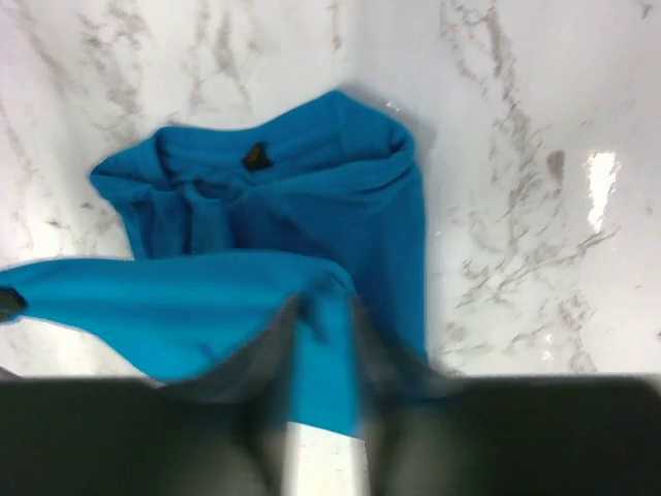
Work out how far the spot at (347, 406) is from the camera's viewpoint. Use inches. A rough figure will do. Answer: 11 in
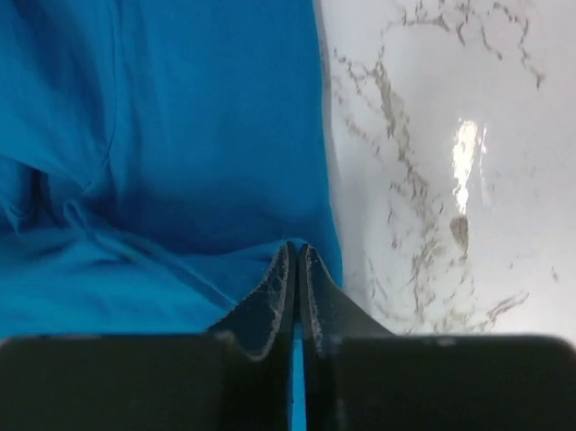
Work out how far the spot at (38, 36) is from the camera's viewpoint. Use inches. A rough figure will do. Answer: 6 in
